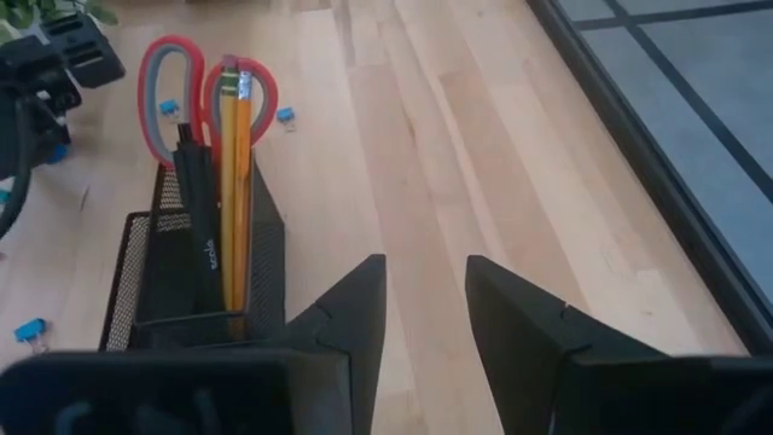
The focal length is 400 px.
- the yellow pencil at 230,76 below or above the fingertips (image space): above
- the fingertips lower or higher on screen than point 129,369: higher
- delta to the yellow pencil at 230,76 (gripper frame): 9.2 cm left, then 5.2 cm up, then 12.3 cm forward
